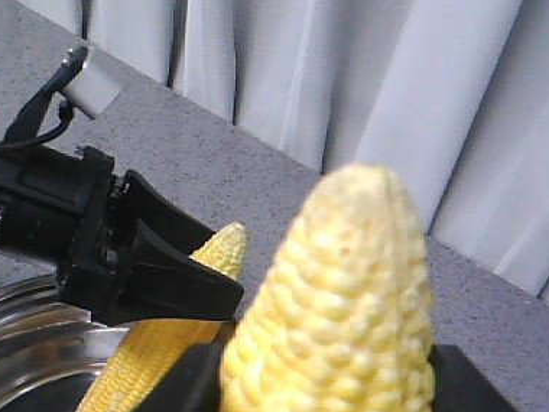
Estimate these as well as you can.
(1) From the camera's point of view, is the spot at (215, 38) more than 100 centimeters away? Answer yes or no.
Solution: no
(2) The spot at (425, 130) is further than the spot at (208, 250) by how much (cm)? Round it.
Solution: Seen from the camera, the spot at (425, 130) lies further off than the spot at (208, 250) by about 21 centimeters.
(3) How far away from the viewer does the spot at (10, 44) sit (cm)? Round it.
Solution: The range from the camera to the spot at (10, 44) is 86 centimeters.
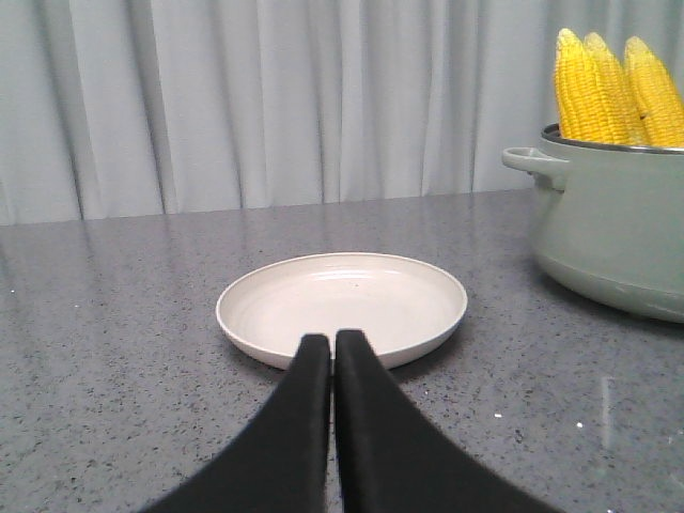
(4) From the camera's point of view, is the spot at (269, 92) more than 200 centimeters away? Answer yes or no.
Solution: no
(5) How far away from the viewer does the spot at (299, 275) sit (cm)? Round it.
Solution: The range from the camera to the spot at (299, 275) is 50 centimeters.
